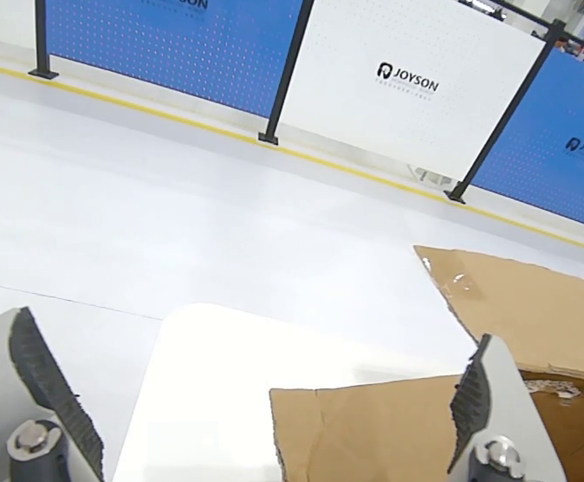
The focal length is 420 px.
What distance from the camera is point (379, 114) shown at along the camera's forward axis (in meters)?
2.950

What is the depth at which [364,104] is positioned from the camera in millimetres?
2908

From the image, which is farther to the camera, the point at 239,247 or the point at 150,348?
the point at 239,247

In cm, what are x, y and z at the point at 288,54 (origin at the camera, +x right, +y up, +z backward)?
(-2.2, 111.1, -271.8)

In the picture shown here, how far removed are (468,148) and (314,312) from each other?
2.089 m

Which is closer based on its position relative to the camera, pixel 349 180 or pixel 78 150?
pixel 78 150

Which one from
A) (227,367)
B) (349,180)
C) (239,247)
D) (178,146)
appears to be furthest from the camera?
(349,180)

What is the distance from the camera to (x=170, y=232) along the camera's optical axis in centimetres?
171.7

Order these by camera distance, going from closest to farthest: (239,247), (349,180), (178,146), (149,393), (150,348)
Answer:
(149,393) < (150,348) < (239,247) < (178,146) < (349,180)

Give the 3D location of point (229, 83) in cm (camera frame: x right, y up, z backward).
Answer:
(-39.7, 97.5, -278.6)

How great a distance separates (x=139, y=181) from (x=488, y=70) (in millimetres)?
2247

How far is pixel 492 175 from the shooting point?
318.6 cm

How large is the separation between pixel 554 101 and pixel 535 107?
0.124m

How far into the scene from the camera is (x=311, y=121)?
2951mm

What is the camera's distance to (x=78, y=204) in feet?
5.455

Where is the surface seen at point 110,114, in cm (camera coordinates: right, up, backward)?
(-106.1, 73.4, -251.3)

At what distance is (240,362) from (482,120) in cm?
306.8

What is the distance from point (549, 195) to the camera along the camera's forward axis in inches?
129.04

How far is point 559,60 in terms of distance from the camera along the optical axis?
9.129 feet

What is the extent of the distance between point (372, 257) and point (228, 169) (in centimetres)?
94.5

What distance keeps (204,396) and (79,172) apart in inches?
71.94

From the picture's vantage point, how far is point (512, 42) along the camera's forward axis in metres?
2.754

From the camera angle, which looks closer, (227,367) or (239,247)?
(227,367)
